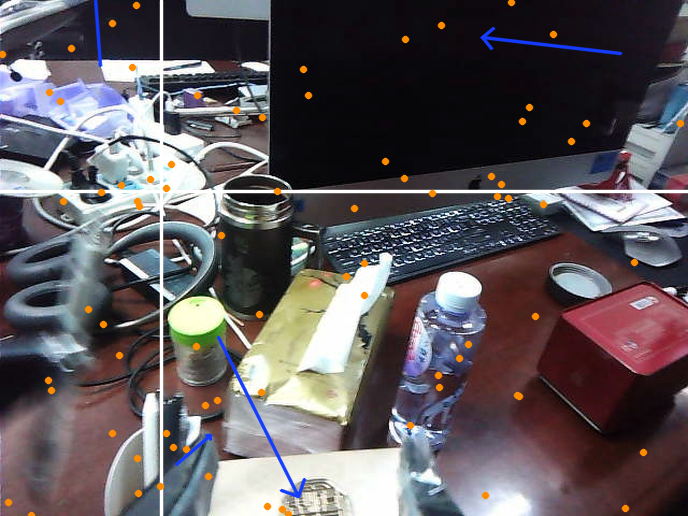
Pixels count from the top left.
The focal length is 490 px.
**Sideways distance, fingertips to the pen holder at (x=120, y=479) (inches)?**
5.3in to the left.

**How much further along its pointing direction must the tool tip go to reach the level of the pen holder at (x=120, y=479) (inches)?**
5.7in.

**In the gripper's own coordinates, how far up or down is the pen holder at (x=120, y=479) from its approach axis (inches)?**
6.7in down.

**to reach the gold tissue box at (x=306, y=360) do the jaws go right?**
No.

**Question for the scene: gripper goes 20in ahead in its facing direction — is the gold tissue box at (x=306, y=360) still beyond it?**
No.

